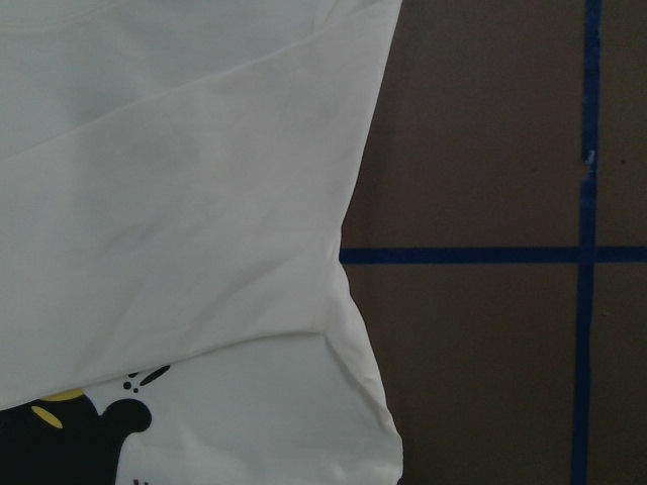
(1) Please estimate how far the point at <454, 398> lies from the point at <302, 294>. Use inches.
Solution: 4.5 in
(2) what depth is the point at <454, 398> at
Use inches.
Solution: 11.4 in
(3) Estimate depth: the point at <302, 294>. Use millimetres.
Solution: 280 mm
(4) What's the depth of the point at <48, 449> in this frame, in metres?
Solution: 0.283 m
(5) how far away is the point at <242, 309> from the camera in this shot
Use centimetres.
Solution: 28.0 cm
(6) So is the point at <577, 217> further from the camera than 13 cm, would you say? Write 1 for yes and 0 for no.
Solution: 1
